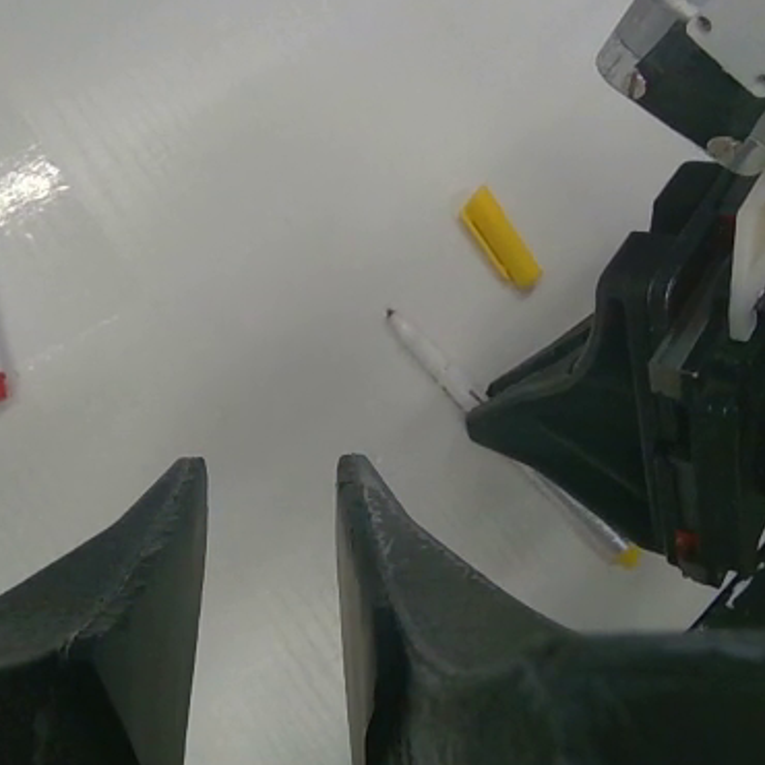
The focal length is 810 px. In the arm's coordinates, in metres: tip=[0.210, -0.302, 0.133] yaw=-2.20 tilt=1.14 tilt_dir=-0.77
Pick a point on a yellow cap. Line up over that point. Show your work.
Yellow cap: pixel (482, 216)
Spot straight below the gripper: (176, 514)
Gap right in the picture ≈ 0.109 m
Gap up in the picture ≈ 0.113 m
Picture right, in the arm's axes = (cos(yaw), sin(yaw)) = (cos(-2.20), sin(-2.20)) = (-0.589, -0.808)
Picture up, in the arm's axes = (-sin(yaw), cos(yaw)) = (0.808, -0.589)
Move = gap right · picture right + gap up · picture up = 0.109 · (-0.589, -0.808) + 0.113 · (0.808, -0.589) = (0.027, -0.155) m
Target = tip + move = (0.210, -0.302) + (0.027, -0.155) = (0.237, -0.457) m
Distance to move = √(0.027² + (-0.155)²) = 0.157 m
Lined up before moving (within 0.02 m)? 0.157 ≥ 0.02, so no
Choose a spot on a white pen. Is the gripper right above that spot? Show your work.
White pen: pixel (418, 342)
Spot straight below the gripper: (176, 514)
Gap right in the picture ≈ 0.084 m
Gap up in the picture ≈ 0.063 m
Picture right, in the arm's axes = (cos(yaw), sin(yaw)) = (cos(-2.20), sin(-2.20)) = (-0.589, -0.808)
Picture up, in the arm's axes = (-sin(yaw), cos(yaw)) = (0.808, -0.589)
Move = gap right · picture right + gap up · picture up = 0.084 · (-0.589, -0.808) + 0.063 · (0.808, -0.589) = (0.001, -0.105) m
Target = tip + move = (0.210, -0.302) + (0.001, -0.105) = (0.211, -0.407) m
Distance to move = √(0.001² + (-0.105)²) = 0.105 m
Lined up (within 0.02 m)? 0.105 ≥ 0.02, so no
